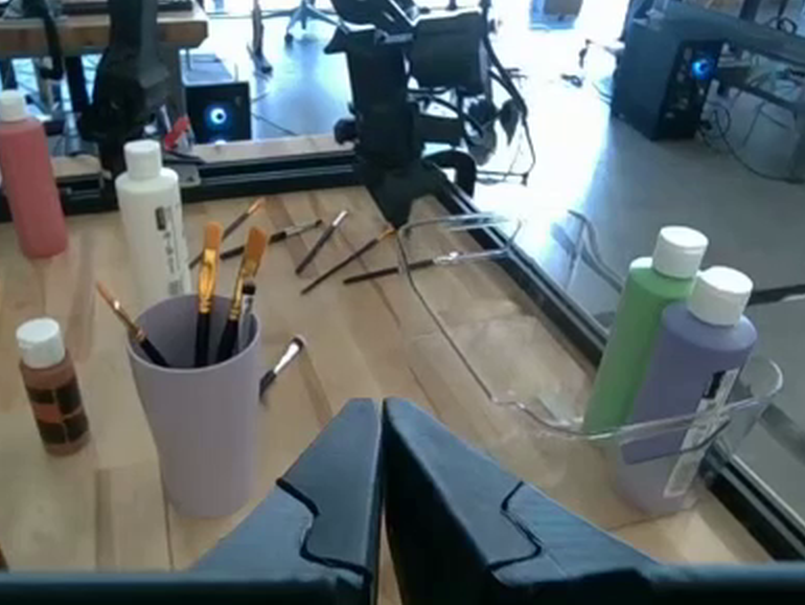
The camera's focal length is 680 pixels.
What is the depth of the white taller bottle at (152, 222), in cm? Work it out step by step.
Real size ≈ 4.7 cm
Edge pixels: (123, 228), (180, 217)
Size in the image = √((180 − 123)² + (228 − 217)²) = 58 px
Depth = focal length × real size ÷ size in the image = 680 × 4.7 ÷ 58 = 55.1 cm
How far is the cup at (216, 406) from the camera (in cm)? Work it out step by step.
Real size ≈ 6.7 cm
Edge pixels: (143, 406), (258, 406)
Size in the image = 258 − 143 = 115 px
Depth = focal length × real size ÷ size in the image = 680 × 6.7 ÷ 115 = 39.6 cm
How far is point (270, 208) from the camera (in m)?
0.81
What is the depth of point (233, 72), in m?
2.47
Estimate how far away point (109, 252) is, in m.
0.72
